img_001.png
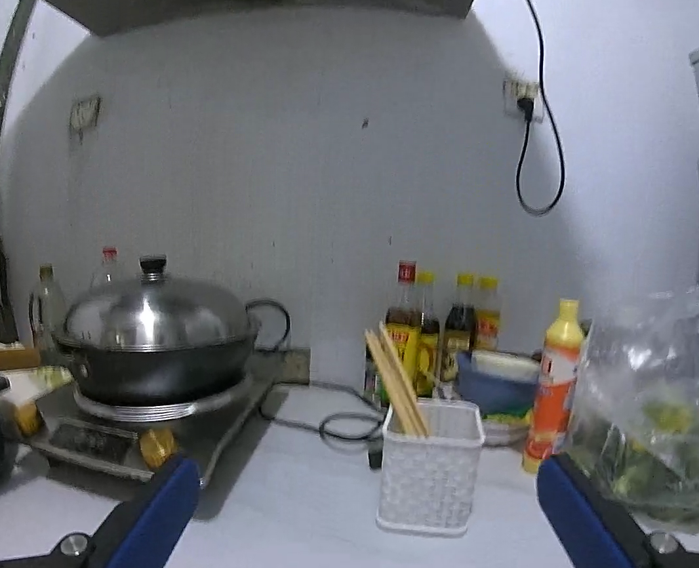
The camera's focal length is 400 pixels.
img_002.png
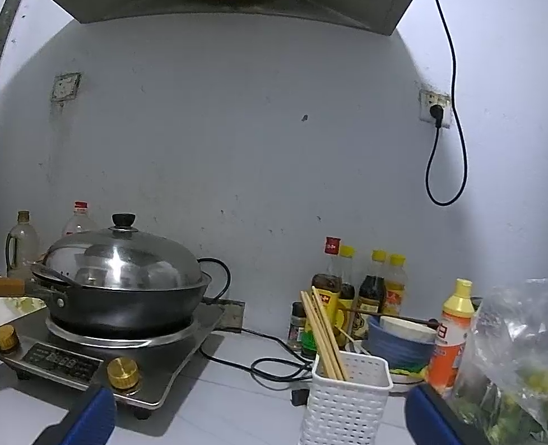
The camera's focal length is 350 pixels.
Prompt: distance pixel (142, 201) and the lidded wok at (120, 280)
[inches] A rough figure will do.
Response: 16 inches

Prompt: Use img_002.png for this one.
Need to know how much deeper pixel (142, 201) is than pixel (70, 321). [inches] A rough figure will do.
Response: 16 inches

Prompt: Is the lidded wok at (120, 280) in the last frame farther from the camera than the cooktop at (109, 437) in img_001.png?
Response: Yes

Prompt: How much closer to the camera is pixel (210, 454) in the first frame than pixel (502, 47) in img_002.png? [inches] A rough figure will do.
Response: 17 inches

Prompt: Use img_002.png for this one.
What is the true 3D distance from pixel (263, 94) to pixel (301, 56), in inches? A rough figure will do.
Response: 6 inches

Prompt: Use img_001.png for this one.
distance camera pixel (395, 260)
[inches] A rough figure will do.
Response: 31 inches

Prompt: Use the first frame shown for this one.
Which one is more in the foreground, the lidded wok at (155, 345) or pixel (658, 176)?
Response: The lidded wok at (155, 345)

